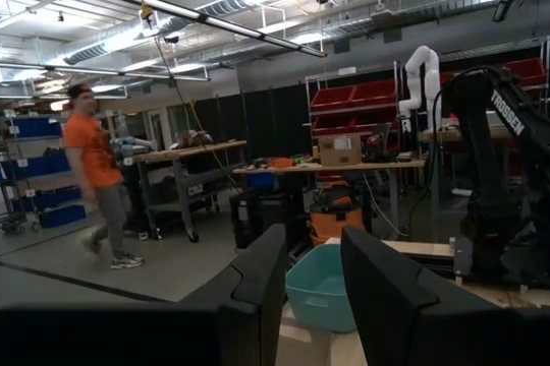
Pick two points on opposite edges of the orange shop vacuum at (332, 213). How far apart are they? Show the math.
Physical size ≈ 45.2 cm
Edge pixels: (310, 220), (361, 204)
Size in pixels = √((361 - 310)² + (220 - 204)²) = 53 px
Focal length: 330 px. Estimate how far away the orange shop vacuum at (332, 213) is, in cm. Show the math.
Distance from the camera = focal length · physical size / size in pixels = 330 · 45.2 / 53 = 281.4 cm
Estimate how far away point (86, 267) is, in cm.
324.6
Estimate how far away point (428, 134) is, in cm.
242.0
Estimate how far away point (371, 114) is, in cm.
374.4
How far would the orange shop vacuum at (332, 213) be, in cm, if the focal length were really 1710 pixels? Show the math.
Distance from the camera = focal length · physical size / size in pixels = 1710 · 45.2 / 53 = 1458.3 cm
